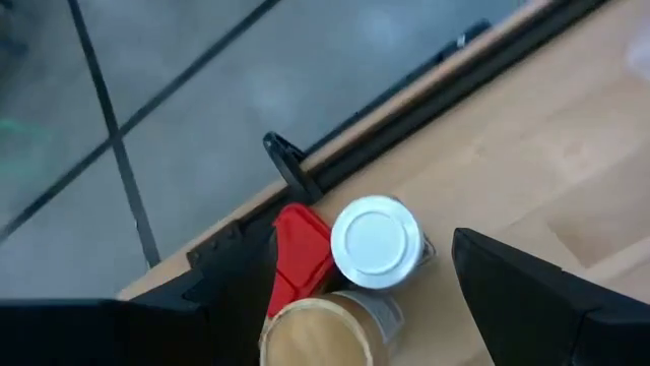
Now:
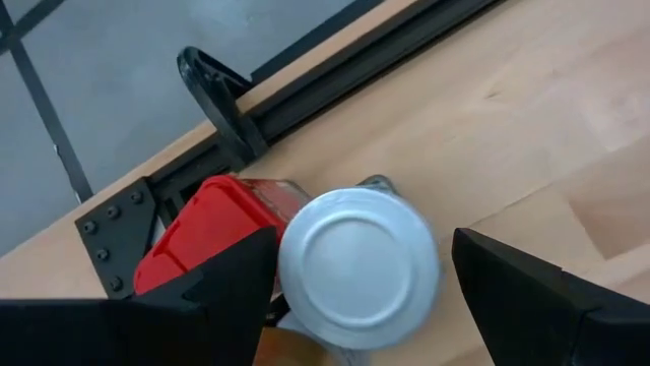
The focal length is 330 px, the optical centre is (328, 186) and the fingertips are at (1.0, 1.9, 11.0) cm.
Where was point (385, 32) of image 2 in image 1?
[398, 114]
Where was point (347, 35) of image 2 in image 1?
[374, 118]
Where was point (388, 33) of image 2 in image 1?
[400, 115]
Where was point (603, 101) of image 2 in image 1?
[561, 151]
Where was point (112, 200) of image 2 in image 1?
[213, 237]
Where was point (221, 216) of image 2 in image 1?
[297, 228]
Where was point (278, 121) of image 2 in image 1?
[327, 177]
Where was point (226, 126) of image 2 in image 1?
[294, 180]
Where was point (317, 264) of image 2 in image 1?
[352, 242]
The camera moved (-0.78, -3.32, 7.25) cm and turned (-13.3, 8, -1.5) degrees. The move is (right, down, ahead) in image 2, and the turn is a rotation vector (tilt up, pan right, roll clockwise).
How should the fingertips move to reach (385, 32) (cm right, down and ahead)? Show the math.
In image 1: (398, 114)
Lens distortion: small
Without the rotation = (398, 114) rotated by (13.3, -8, 1.5) degrees = (357, 32)
Disparity in x = 357 - 385 = -28 px
Pixels from centre = 357 - 328 = 29 px
Depth = (focal length * move right - pixels from centre * move ahead) / disparity = (330 * (-0.78) - 29 * 7.25) / (-28) = (-257.4 - 210.25) / (-28) = -467.65 / (-28) = 16.7 cm
Right of the camera = (x - centre x) * depth / focal length = (385 - 328) * 16.7 / 330 = 2.9 cm
Down from the camera = (y - centre y) * depth / focal length = (32 - 186) * 16.7 / 330 = -7.8 cm
Offset = (right, down, depth) - fingertips = (2.9, -7.8, 16.7) - (1.0, 1.9, 11.0) = (1.9, -9.7, 5.7) cm
Between the fingers? no
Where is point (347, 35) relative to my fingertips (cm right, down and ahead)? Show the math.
In image 1: (374, 118)
Lens distortion: small
Without the rotation = (374, 118) rotated by (13.3, -8, 1.5) degrees = (332, 34)
Disparity in x = 332 - 347 = -15 px
Pixels from centre = 332 - 328 = 4 px
Depth = (focal length * move right - pixels from centre * move ahead) / disparity = (330 * (-0.78) - 4 * 7.25) / (-15) = (-257.4 - 29) / (-15) = -286.4 / (-15) = 19.1 cm
Right of the camera = (x - centre x) * depth / focal length = (347 - 328) * 19.1 / 330 = 1.1 cm
Down from the camera = (y - centre y) * depth / focal length = (35 - 186) * 19.1 / 330 = -8.7 cm
Offset = (right, down, depth) - fingertips = (1.1, -8.7, 19.1) - (1.0, 1.9, 11.0) = (0.1, -10.6, 8.1) cm
Between the fingers? no
